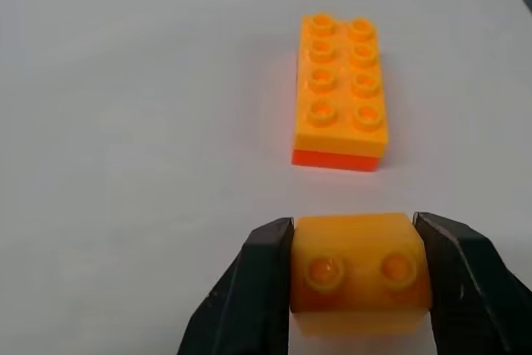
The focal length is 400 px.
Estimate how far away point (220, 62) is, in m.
0.17
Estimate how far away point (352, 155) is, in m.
0.14
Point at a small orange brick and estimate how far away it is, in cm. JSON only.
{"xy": [358, 275], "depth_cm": 8.2}
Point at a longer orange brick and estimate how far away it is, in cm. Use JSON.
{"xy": [339, 90], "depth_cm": 14.5}
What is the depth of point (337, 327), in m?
0.09
